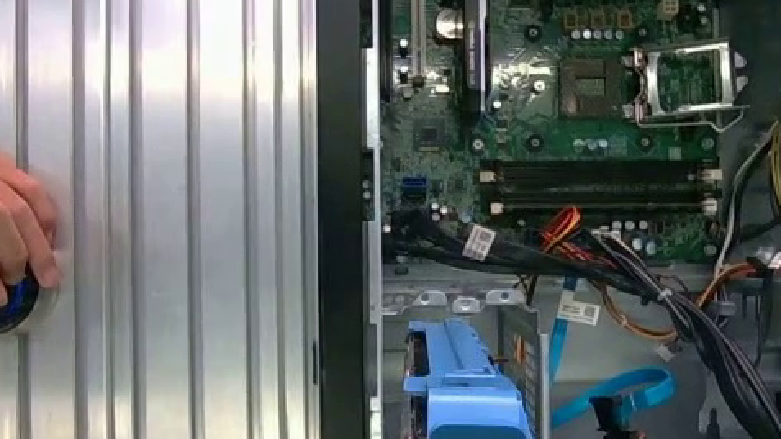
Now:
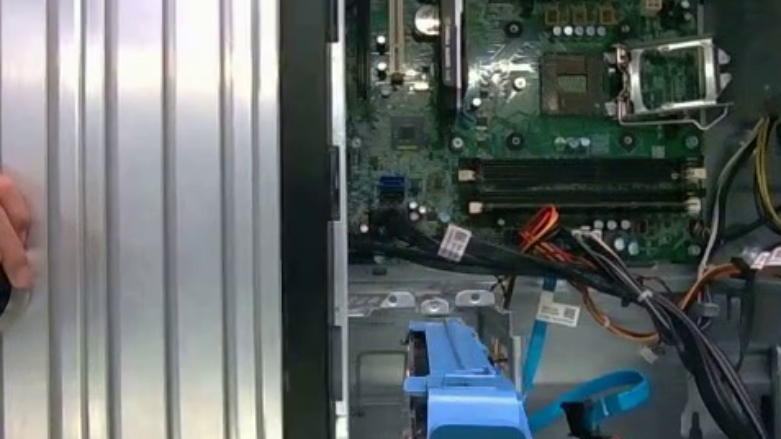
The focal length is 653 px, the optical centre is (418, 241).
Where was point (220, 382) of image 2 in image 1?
[243, 381]
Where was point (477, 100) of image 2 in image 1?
[497, 103]
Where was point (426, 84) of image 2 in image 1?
[447, 87]
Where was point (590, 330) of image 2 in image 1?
[610, 328]
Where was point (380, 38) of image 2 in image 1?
[402, 41]
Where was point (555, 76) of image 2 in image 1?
[574, 79]
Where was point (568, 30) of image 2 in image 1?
[587, 34]
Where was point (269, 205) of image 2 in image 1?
[291, 206]
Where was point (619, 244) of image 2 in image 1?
[637, 244]
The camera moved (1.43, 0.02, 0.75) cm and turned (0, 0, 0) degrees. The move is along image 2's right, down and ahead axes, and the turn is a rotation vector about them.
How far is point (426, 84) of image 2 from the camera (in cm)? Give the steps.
Match in image 1: (447, 87)
Lens distortion: small
Corrected for the turn = (447, 87) rotated by (0, 0, 0) degrees = (447, 87)
Parallax in x = 447 − 426 = 21 px
Pixels from centre = 447 − 418 = 29 px
Depth = (focal length × move right − pixels from centre × move ahead) ÷ parallax = (653 × 1.43 − 29 × 0.75) ÷ 21 = (933.79 − 21.75) ÷ 21 = 912.04 ÷ 21 = 43.4 cm
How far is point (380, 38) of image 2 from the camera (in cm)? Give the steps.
Match in image 1: (402, 41)
Lens distortion: small
Corrected for the turn = (402, 41) rotated by (0, 0, 0) degrees = (402, 41)
Parallax in x = 402 − 380 = 22 px
Pixels from centre = 402 − 418 = -16 px
Depth = (focal length × move right − pixels from centre × move ahead) ÷ parallax = (653 × 1.43 − (-16) × 0.75) ÷ 22 = (933.79 − (-12)) ÷ 22 = 945.79 ÷ 22 = 43.0 cm
